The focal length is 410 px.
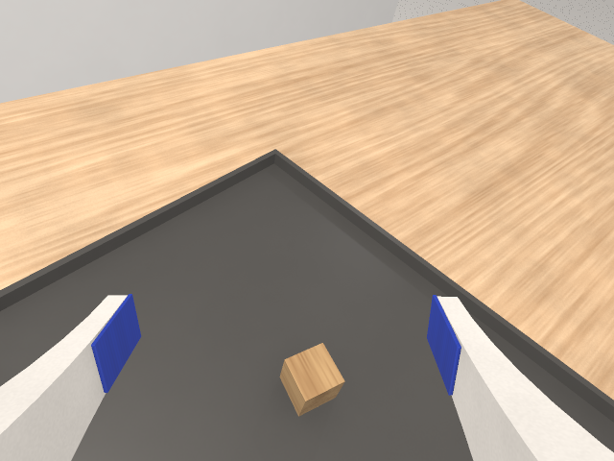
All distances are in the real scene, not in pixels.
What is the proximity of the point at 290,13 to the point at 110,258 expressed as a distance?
1.934 feet

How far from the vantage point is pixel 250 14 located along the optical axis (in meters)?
0.63

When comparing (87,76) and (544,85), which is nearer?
(544,85)

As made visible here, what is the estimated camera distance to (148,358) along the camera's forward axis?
18.6 cm

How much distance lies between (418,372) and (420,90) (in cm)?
28.8

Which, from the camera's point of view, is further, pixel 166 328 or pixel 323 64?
pixel 323 64

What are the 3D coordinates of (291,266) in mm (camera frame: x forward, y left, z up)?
(233, 9, -20)

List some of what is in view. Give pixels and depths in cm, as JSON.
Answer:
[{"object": "tray", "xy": [258, 307], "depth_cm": 21.2}, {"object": "cube", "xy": [311, 378], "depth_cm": 17.2}]

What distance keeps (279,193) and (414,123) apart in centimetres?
15.8

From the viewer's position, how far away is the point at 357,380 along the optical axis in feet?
0.64

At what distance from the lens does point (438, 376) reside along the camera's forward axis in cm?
20.3

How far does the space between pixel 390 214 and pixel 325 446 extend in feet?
0.50

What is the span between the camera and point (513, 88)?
1.421ft

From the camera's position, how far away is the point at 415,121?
14.19 inches

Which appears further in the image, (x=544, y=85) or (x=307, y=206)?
(x=544, y=85)

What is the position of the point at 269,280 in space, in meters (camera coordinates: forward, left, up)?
(0.224, 0.021, -0.027)

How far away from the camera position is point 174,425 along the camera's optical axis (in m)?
0.17

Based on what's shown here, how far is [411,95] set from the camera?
15.32 inches
